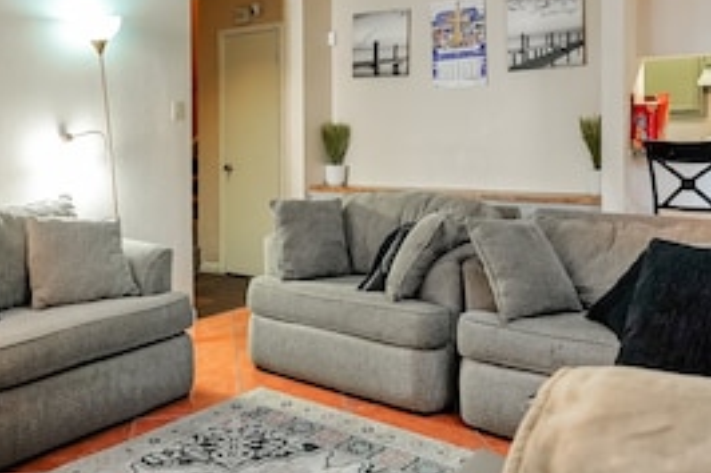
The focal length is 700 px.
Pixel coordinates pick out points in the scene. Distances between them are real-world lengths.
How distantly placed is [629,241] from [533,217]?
1.42 ft

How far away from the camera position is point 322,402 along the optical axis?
315 cm

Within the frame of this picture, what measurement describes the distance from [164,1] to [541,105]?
2615 mm

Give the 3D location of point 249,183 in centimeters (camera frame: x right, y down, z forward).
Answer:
(-92, -48, 590)

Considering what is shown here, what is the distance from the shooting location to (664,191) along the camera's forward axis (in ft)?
14.1

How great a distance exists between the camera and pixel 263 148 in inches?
228

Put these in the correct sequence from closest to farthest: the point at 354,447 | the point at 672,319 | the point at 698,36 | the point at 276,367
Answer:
the point at 672,319, the point at 354,447, the point at 276,367, the point at 698,36

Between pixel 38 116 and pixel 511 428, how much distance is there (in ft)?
9.06

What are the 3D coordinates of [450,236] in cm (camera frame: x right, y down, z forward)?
(40, -2, 319)

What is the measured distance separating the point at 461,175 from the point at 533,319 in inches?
101

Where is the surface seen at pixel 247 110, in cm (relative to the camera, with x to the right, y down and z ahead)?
(-94, -109, 583)

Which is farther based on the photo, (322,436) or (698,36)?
(698,36)

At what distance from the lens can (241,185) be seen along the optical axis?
5952 millimetres

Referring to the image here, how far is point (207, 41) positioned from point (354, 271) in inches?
129

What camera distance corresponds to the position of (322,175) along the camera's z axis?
5730 millimetres

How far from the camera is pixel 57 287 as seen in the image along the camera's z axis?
2.87 m

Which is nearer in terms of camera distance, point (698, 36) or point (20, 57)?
point (20, 57)

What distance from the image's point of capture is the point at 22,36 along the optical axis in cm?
345

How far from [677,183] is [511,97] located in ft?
4.09

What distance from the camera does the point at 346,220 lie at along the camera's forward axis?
380cm

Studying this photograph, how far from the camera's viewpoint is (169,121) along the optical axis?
4.36 meters

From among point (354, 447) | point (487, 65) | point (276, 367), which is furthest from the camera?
point (487, 65)

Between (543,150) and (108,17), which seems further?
(543,150)
